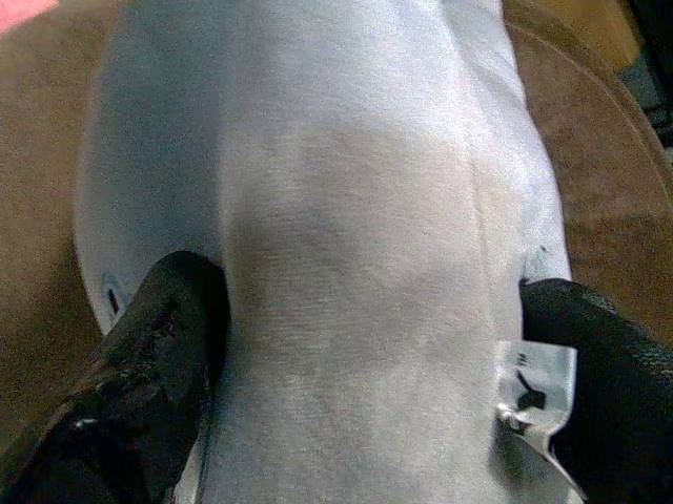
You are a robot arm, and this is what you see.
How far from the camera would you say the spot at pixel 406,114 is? Roughly 2.6 in
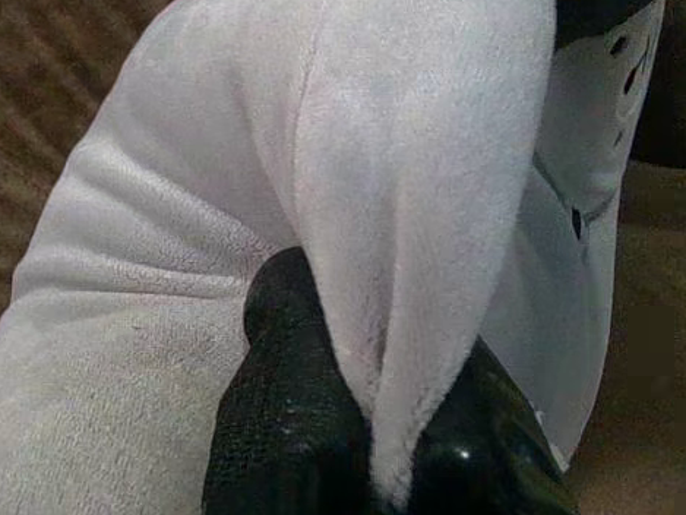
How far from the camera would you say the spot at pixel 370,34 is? Roughly 2.5 in
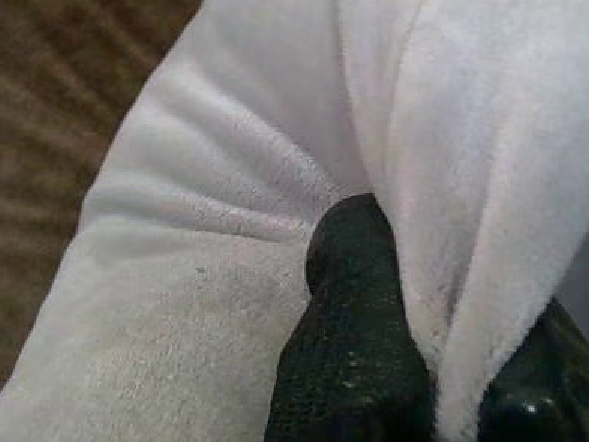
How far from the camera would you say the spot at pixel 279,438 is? Roughly 2.3 in
